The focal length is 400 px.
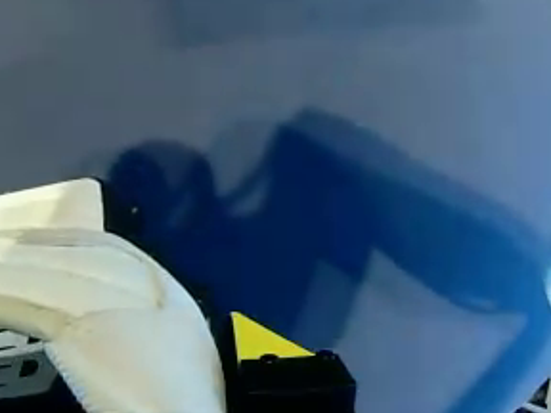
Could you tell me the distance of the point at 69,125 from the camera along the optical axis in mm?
234

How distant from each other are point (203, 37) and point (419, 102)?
20.3 centimetres

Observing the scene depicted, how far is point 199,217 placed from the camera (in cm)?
27.0

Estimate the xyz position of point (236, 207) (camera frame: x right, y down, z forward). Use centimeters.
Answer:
(-2.7, 0.1, 28.0)

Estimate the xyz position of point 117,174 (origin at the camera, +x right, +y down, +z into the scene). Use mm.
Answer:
(-103, -20, 248)

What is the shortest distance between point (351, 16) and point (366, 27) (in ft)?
0.057

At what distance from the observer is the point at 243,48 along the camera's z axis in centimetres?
28.0

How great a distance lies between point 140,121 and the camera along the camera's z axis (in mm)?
253

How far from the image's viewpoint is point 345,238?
315mm

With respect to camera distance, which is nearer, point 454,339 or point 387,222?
point 387,222

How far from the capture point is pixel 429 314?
0.356 m

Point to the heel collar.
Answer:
(144, 369)

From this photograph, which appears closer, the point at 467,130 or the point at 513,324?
the point at 467,130

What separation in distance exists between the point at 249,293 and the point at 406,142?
0.608 ft

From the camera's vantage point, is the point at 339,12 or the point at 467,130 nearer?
the point at 339,12

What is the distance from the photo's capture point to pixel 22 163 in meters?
0.223

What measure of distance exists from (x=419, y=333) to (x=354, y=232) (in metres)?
0.129

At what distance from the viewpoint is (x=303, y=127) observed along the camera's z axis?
29.9cm
